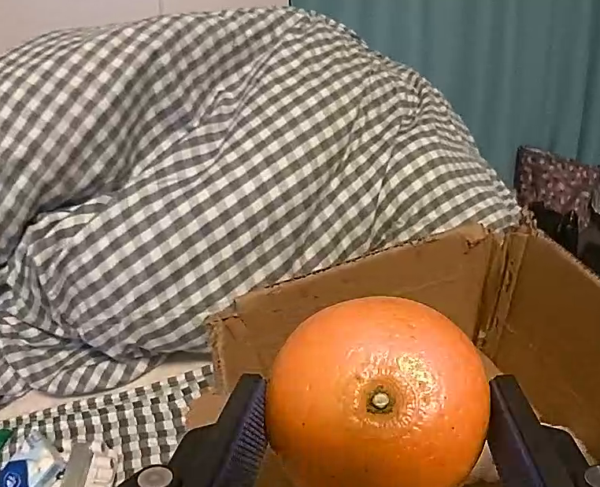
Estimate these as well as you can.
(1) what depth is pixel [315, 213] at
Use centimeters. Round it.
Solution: 47cm.
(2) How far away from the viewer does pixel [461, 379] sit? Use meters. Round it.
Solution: 0.10m.
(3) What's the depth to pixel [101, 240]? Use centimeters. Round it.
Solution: 41cm.
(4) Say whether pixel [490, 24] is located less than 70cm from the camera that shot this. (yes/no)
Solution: No.
